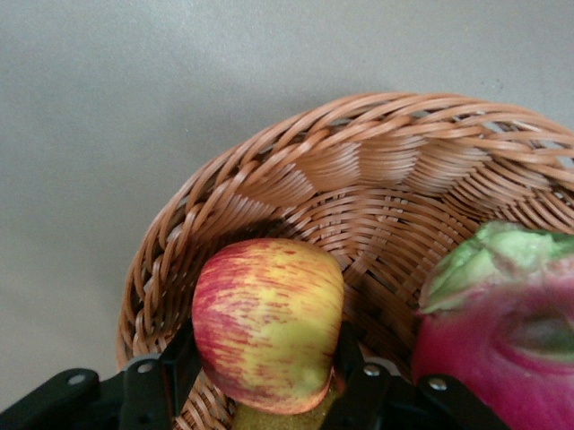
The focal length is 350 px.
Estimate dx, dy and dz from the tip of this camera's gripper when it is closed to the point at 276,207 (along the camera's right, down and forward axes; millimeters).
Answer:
(4, -68, 3)

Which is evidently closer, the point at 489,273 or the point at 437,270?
the point at 489,273

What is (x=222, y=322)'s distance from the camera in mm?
124

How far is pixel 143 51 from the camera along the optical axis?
0.610 ft

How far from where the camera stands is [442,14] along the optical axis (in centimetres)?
17.2

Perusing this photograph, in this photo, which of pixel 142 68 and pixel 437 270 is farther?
pixel 142 68

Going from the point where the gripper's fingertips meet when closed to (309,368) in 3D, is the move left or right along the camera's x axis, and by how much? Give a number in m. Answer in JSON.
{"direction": "right", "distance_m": 0.018}

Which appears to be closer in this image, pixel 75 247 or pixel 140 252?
pixel 140 252

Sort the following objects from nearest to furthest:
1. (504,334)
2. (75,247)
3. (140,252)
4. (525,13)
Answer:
1. (504,334)
2. (140,252)
3. (525,13)
4. (75,247)

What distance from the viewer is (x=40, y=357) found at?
0.747ft

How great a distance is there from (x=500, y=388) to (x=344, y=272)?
3.80 inches

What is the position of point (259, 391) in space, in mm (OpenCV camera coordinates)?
(-11, 62, 124)

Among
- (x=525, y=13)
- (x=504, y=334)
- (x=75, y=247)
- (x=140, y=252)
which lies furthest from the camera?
(x=75, y=247)

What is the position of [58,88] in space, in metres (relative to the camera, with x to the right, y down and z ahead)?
(-0.129, -0.073, 0.193)

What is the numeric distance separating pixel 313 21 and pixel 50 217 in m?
0.188

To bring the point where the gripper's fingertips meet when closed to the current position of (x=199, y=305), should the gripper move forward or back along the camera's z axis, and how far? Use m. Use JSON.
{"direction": "back", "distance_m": 0.033}

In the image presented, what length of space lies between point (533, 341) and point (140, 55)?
0.217 meters

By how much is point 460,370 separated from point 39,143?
240mm

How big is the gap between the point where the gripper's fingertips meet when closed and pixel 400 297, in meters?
0.078

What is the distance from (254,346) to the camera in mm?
121

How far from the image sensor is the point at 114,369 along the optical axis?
225 millimetres

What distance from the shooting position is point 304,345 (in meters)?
0.123

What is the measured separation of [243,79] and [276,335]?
0.438 ft

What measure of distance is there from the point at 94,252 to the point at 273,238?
0.130 meters

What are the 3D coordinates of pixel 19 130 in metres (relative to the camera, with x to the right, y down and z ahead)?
(-0.156, -0.051, 0.199)

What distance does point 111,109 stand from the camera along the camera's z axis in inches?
7.61

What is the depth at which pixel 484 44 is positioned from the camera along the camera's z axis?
173mm
